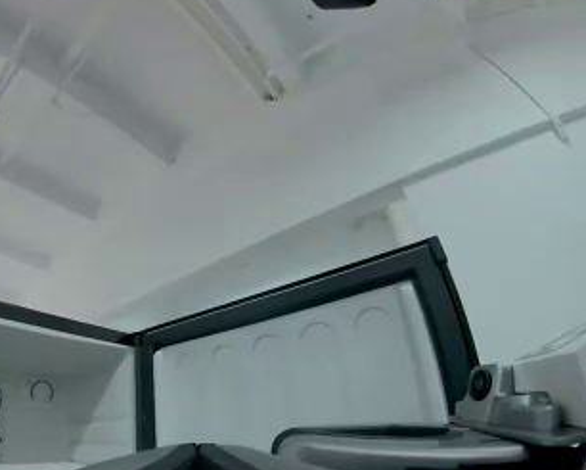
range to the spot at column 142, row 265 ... 3.02 meters
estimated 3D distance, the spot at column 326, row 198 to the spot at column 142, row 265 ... 2.13 meters
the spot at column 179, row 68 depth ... 2.63 meters
